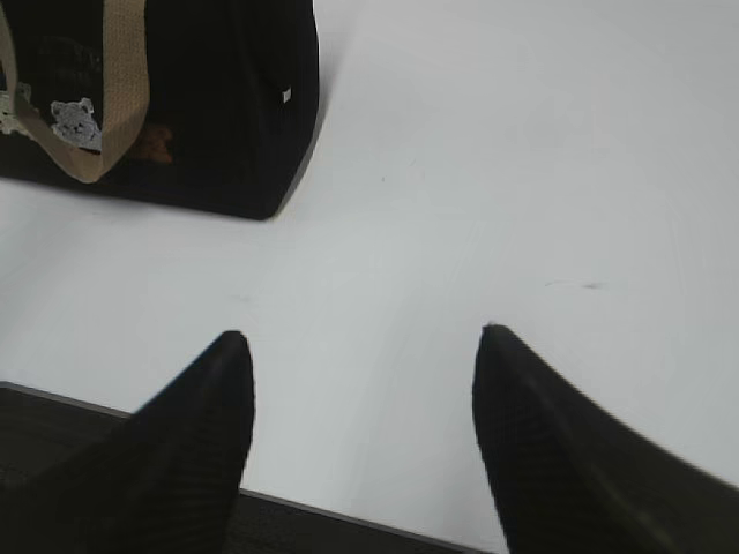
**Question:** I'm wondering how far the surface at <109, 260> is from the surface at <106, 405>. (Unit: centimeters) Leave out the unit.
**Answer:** 10.5

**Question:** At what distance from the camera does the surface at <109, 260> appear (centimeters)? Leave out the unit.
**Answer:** 39.4

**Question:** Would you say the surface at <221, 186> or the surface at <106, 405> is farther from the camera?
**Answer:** surface at <221, 186>

